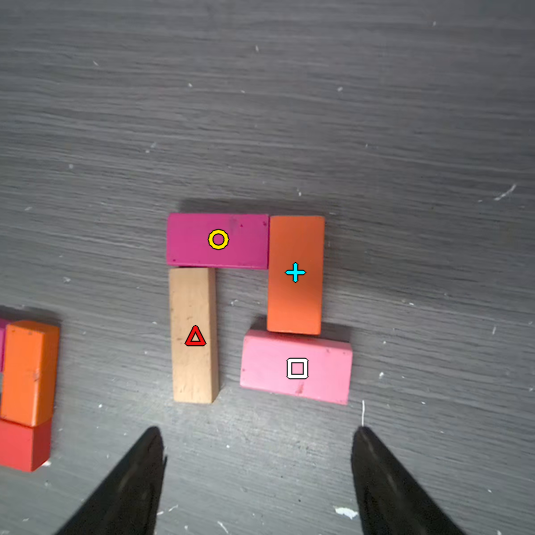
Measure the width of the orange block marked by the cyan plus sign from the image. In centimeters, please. 2.9
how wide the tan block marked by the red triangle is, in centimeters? 2.7
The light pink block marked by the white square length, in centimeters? 6.0
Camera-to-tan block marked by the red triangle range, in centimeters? 17.3
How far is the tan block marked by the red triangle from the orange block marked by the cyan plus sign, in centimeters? 6.7
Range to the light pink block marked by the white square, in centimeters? 16.4
